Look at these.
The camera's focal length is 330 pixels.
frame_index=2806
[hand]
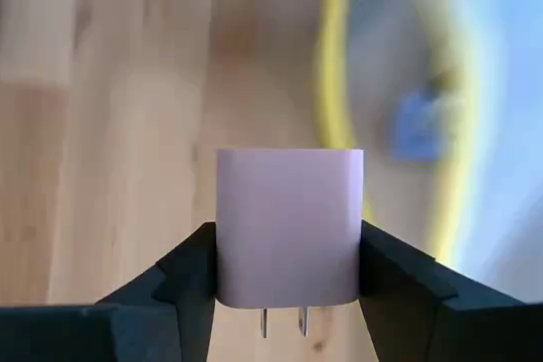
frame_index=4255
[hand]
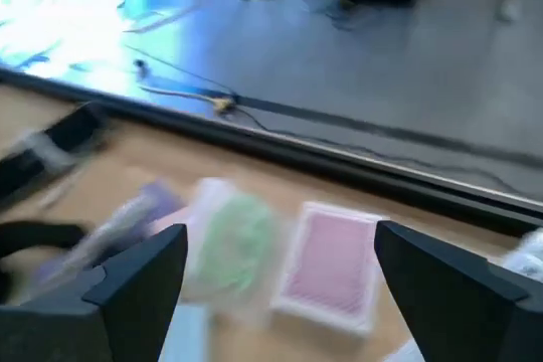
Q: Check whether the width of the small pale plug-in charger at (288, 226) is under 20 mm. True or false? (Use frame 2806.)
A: False.
